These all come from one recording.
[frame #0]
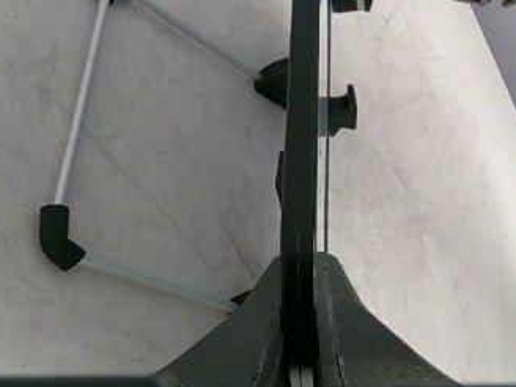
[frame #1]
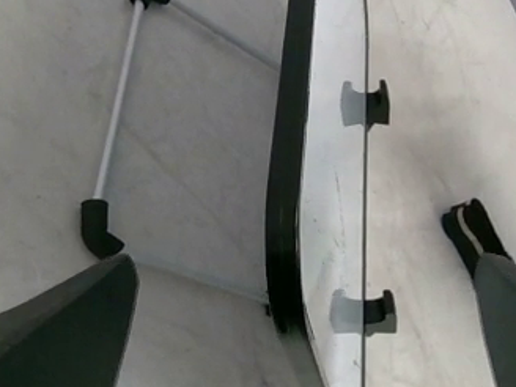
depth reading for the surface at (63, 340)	4 inches.
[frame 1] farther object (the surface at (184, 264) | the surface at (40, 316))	The surface at (184, 264).
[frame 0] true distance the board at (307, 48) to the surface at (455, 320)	15 inches.
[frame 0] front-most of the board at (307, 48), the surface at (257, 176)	The board at (307, 48).
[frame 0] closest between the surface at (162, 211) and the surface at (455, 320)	The surface at (162, 211).
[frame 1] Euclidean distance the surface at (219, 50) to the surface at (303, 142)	10 inches.
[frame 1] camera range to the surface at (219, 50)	14 inches.
